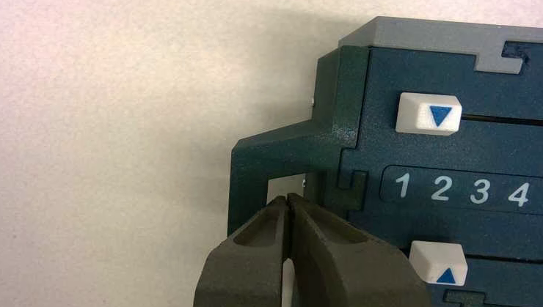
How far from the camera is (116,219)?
222 millimetres

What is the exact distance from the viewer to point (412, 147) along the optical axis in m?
0.123

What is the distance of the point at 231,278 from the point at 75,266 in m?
0.218

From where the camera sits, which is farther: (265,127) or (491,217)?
(265,127)

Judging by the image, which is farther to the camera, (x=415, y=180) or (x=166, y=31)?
(x=166, y=31)

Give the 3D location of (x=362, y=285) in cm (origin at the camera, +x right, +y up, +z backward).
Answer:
(2.0, -2.9, -7.1)

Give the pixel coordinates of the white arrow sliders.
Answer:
(430,113)

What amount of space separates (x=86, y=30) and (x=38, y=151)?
88 mm

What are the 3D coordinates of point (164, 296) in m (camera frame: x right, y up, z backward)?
(-0.081, -0.108, -0.238)

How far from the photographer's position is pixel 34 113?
20.4 centimetres

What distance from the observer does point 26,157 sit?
0.694 feet

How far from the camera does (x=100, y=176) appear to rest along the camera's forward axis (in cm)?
21.4

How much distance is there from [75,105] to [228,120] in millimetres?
100

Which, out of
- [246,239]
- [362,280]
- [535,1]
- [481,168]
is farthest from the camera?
[535,1]

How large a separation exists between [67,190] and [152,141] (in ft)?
0.239

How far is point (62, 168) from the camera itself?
0.699 feet

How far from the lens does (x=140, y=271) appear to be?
0.233 meters

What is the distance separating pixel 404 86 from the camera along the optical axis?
119 mm
